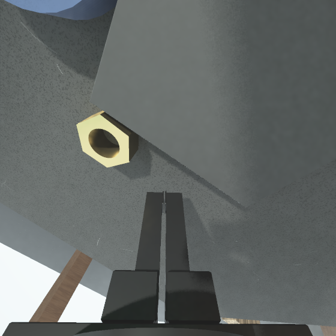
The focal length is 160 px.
[INFO] the box at pixel (226,86) distance from lens (centimetres): 8
[INFO] point (51,165) minus the nut at pixel (101,143) depth (centimetres): 4
[INFO] distance point (91,14) to the box at pixel (226,86) (centimetres): 8
[INFO] sensor-to-point (94,23) distance (centimetres): 9
[INFO] depth to point (300,96) (centimetres): 7
